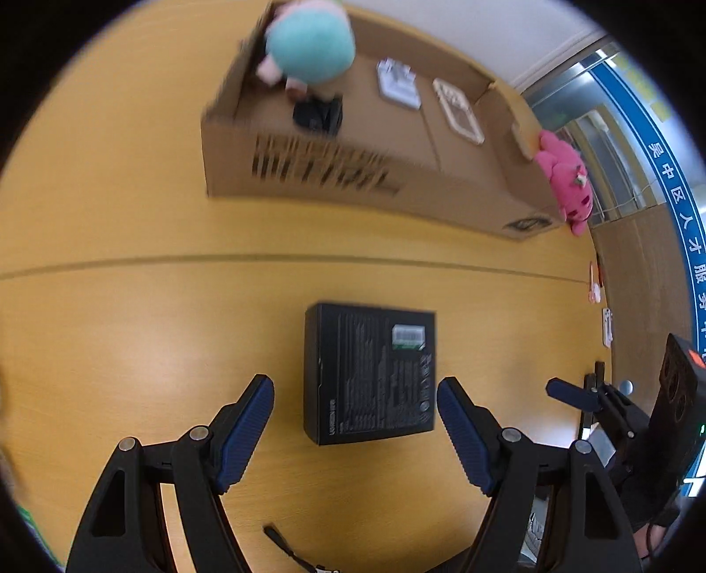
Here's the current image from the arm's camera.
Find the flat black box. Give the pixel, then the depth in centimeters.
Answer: (x=369, y=373), 18 cm
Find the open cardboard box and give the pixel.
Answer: (x=353, y=176)
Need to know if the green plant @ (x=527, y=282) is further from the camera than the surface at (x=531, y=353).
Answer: not in this picture
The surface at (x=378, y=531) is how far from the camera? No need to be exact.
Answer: 20 cm
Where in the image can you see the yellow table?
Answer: (x=133, y=309)
